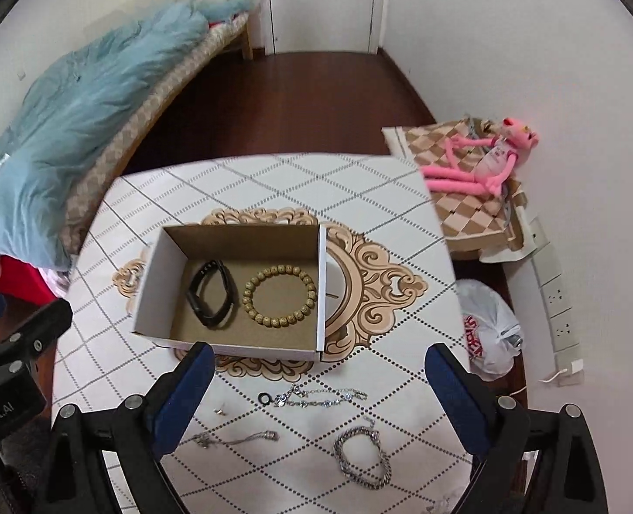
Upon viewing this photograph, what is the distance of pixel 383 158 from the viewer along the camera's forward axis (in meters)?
0.408

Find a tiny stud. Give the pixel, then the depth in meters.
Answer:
[220,410], 0.233 meters

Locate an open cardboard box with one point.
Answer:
(147, 297)

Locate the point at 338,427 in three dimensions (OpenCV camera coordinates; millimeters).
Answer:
(22, 167, 226)

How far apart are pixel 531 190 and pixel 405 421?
69.3 cm

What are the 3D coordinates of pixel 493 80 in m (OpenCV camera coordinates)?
(0.576, -0.592, 0.596)

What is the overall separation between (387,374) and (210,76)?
7.136 feet

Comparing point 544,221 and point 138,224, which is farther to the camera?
point 544,221

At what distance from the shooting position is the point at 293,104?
4.233ft

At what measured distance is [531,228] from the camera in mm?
560

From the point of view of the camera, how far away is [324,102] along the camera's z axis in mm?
1304

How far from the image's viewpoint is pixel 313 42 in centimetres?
171.8

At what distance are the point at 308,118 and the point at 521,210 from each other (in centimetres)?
103.7

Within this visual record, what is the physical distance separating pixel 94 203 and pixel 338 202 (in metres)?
0.562

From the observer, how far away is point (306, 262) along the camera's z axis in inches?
12.16

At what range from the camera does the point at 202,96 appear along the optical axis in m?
1.410

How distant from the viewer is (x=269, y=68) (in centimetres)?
160.3

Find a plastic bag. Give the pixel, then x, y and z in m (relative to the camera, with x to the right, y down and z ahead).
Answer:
[489, 327], at (0.417, 0.165, 0.535)

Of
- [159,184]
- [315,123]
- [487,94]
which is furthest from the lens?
[315,123]

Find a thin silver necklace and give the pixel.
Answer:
(234, 439)

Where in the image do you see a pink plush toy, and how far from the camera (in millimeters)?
[496, 161], 578 millimeters

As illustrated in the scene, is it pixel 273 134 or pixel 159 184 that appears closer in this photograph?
pixel 159 184

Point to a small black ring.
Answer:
(263, 399)
